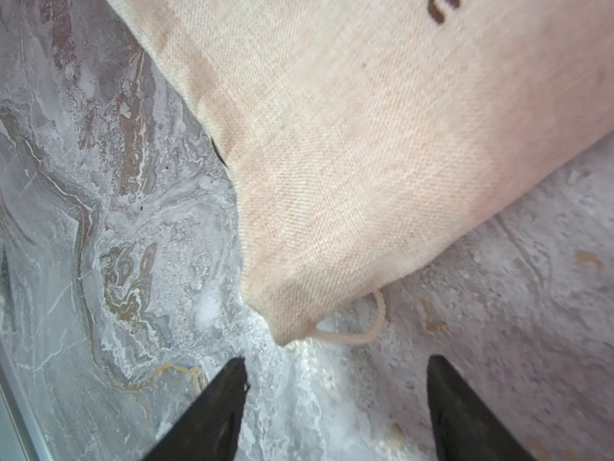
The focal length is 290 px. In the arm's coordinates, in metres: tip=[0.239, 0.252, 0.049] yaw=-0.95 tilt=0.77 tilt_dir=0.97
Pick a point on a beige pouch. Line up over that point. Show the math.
Beige pouch: pixel (390, 87)
Where the gripper would land: (361, 350)
Offset right in the image ≈ 0.022 m
Offset up in the image ≈ 0.090 m
Image right, in the arm's axes = (cos(yaw), sin(yaw)) = (cos(-0.95), sin(-0.95)) = (0.582, -0.813)
Image up, in the arm's axes = (-sin(yaw), cos(yaw)) = (0.813, 0.582)
Move = offset right × image right + offset up × image up = 0.022 × (0.582, -0.813) + 0.090 × (0.813, 0.582) = (0.086, 0.034) m
New position = tip + move = (0.239, 0.252) + (0.086, 0.034) = (0.325, 0.286) m
Distance to move = √(0.086² + 0.034²) = 0.092 m
Lined up before moving (within 0.02 m)? 0.092 ≥ 0.02, so no
